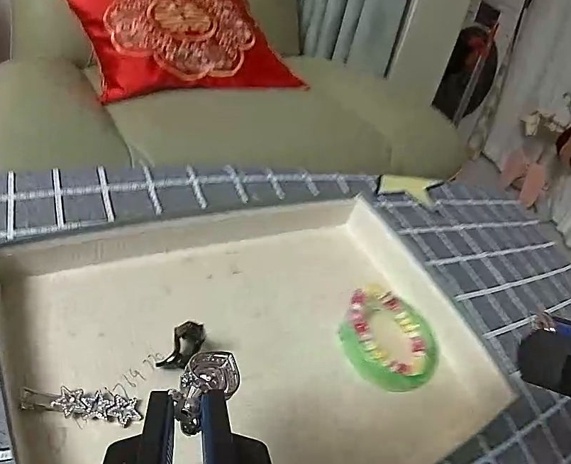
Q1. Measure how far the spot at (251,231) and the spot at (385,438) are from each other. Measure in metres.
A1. 0.175 metres

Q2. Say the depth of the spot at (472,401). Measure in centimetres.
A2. 27.9 centimetres

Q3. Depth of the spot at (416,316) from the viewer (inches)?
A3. 12.1 inches

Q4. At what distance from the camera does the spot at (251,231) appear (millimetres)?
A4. 327 millimetres

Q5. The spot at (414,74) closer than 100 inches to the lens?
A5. yes

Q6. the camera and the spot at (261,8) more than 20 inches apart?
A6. yes

